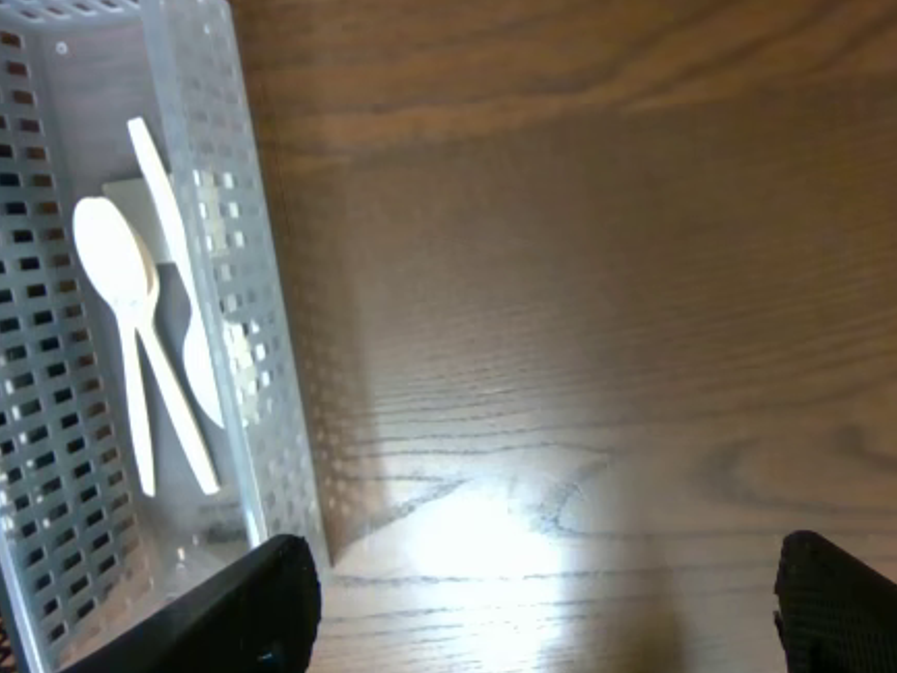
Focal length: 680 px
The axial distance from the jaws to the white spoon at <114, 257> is 25.3 centimeters.
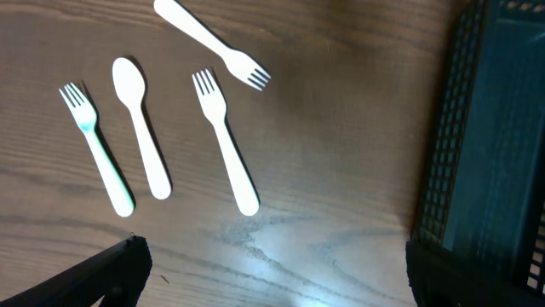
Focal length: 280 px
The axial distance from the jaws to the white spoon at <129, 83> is 24.1 centimeters.
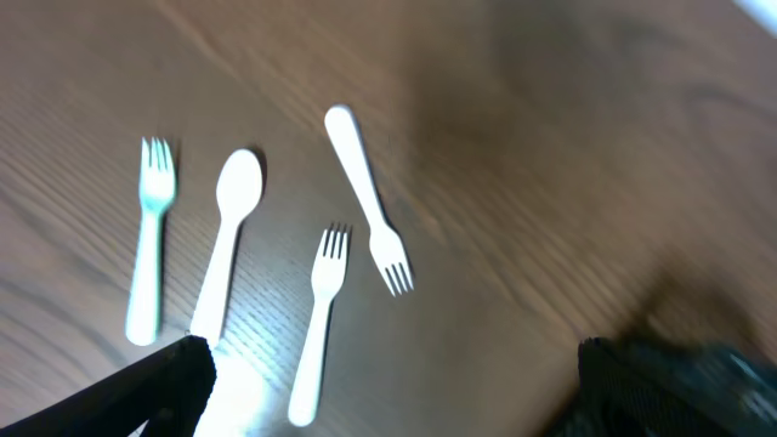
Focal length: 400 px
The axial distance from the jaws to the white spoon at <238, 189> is 22.3 centimeters.
